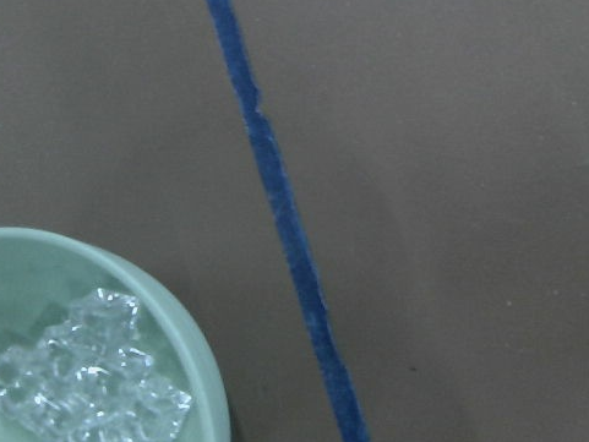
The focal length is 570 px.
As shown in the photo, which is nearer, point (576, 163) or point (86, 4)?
point (576, 163)

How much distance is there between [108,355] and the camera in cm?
22.2

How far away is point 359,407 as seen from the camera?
0.207m

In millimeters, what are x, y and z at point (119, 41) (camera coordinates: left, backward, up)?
(72, -234, 75)

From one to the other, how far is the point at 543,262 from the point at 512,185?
28 mm

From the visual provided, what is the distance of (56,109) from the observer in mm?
240

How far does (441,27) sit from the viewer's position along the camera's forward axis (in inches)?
7.95

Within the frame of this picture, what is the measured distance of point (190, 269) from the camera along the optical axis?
0.224 metres

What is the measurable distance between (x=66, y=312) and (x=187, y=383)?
0.177ft

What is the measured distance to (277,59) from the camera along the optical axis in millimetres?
217

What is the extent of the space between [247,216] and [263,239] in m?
0.011

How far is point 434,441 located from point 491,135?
0.359 feet

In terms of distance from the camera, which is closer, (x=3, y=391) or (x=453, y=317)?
(x=453, y=317)

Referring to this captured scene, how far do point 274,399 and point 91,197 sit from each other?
109 mm

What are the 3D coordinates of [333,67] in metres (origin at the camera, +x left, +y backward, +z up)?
(-0.015, -0.212, 0.058)

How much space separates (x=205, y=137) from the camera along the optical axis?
224mm

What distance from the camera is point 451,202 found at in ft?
0.657

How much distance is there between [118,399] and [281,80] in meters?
0.137

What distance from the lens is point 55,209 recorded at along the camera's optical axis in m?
0.239

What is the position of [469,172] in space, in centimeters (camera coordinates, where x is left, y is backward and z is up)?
(-6.2, -19.9, 1.7)
